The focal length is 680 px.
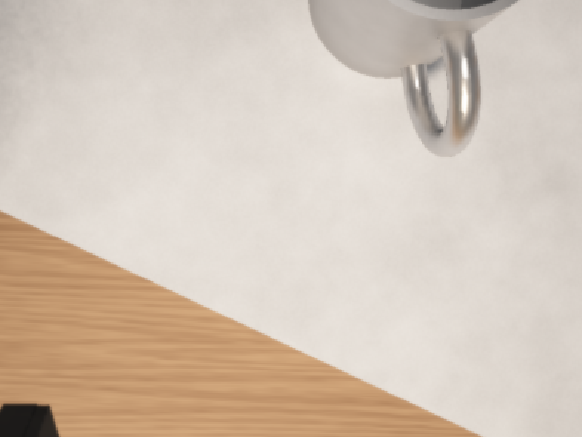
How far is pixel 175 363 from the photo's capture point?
0.29 meters

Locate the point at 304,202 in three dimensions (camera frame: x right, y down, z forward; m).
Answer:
(0.006, -0.007, 0.291)

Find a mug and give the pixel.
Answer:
(413, 31)

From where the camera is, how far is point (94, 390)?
0.29m

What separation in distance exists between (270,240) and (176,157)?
5.3cm

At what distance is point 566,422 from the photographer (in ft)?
0.98

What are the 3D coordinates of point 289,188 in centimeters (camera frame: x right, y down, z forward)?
(-0.1, -1.3, 29.0)

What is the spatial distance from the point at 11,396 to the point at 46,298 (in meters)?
0.05

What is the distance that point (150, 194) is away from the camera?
0.29m

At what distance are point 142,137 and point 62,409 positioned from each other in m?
0.12

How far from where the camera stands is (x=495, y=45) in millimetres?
291

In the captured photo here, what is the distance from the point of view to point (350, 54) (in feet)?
0.87

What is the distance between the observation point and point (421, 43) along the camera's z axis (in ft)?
0.72

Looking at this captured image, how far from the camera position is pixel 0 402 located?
29.2cm
